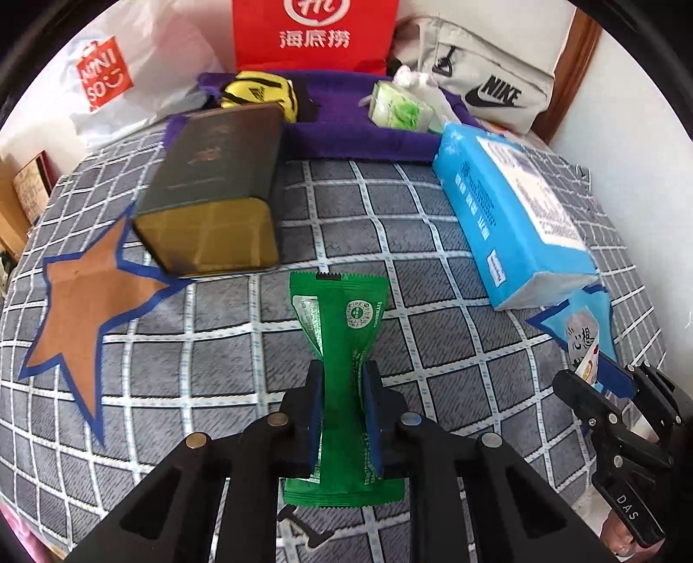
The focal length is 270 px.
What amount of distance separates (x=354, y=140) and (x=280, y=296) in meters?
0.149

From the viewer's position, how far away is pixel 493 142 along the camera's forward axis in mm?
172

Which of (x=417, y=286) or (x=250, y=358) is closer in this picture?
(x=250, y=358)

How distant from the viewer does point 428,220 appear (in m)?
0.196

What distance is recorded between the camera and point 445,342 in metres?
0.151

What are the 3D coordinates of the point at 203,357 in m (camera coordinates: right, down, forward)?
(-0.076, 0.031, 0.130)

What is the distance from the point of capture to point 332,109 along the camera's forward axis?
26.3 cm

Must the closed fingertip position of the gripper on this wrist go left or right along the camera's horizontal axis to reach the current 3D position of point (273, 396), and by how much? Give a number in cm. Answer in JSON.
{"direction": "left", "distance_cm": 3.4}

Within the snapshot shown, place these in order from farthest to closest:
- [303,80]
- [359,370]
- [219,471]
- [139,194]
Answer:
[303,80]
[139,194]
[359,370]
[219,471]

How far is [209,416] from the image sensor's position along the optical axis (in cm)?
11.6

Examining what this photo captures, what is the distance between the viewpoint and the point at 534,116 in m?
0.323

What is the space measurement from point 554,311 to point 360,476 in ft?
0.653

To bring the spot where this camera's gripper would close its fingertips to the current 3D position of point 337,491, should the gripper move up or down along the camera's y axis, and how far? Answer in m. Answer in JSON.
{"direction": "down", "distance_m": 0.040}

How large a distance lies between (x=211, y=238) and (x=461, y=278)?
16.2cm

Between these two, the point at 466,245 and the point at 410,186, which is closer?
the point at 466,245

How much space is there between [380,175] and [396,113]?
0.084 m

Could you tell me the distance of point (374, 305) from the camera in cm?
13.6

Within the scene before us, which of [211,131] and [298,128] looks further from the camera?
[298,128]

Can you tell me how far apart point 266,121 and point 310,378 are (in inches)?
6.20

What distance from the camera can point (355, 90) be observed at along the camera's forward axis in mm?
296

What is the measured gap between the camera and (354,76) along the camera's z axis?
285mm

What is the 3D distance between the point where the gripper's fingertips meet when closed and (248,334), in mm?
54

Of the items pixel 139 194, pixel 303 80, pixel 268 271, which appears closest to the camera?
pixel 268 271

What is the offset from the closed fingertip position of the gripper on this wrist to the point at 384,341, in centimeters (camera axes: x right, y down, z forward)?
(2.4, -1.2, 1.7)

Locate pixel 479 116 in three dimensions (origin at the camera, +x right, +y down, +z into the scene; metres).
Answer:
(0.244, -0.327, 0.340)

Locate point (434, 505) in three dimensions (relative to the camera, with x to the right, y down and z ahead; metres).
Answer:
(0.021, 0.047, 0.045)

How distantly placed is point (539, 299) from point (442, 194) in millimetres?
123
